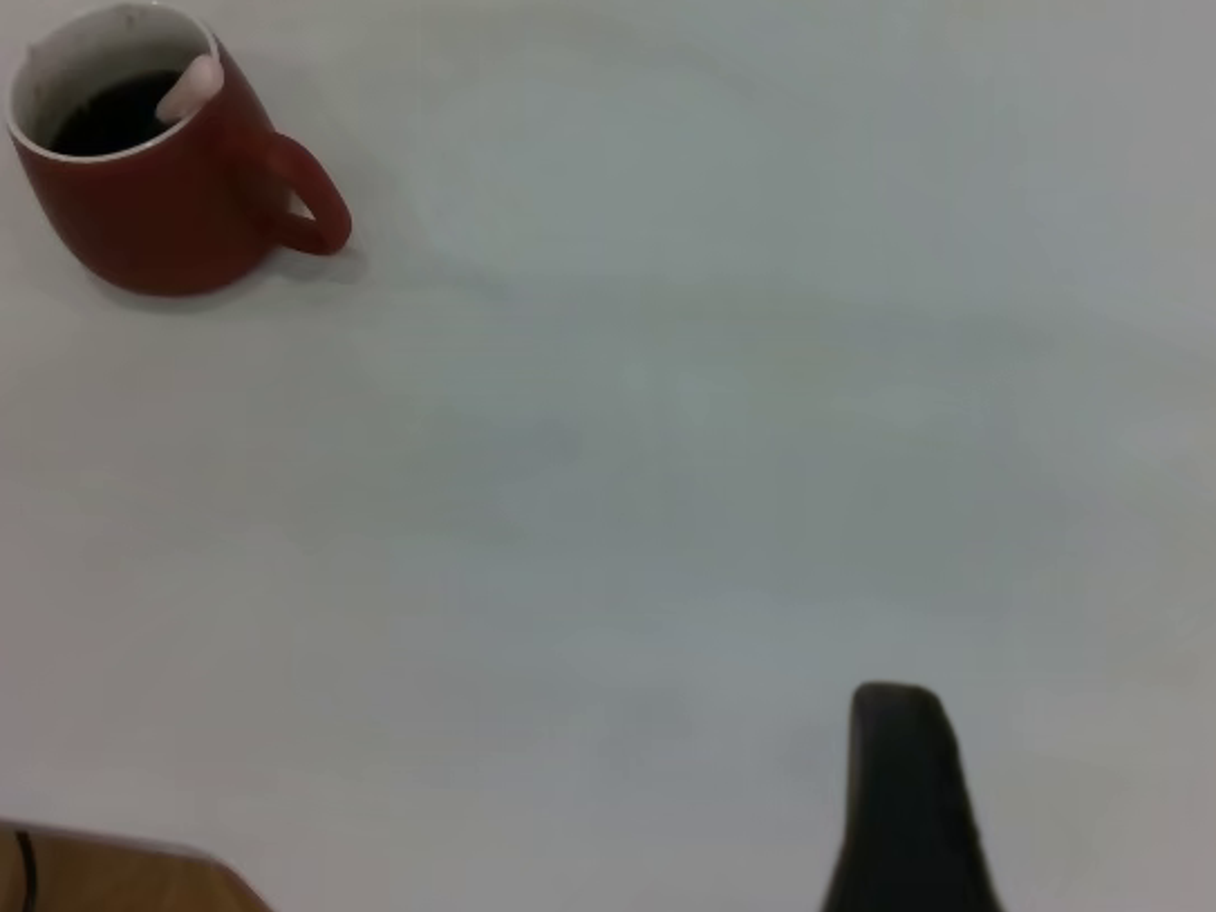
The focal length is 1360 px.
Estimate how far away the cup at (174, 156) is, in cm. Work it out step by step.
Physical span ≈ 9.5 cm
Endpoints: (68, 244), (253, 92)
Apparent span = √((253 − 68)² + (244 − 92)²) = 239 px
Distance from the camera = focal length × physical span ÷ apparent span = 1360 × 9.5 ÷ 239 = 54.1 cm
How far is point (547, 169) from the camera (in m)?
0.61
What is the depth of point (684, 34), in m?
0.66
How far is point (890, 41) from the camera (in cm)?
65.5
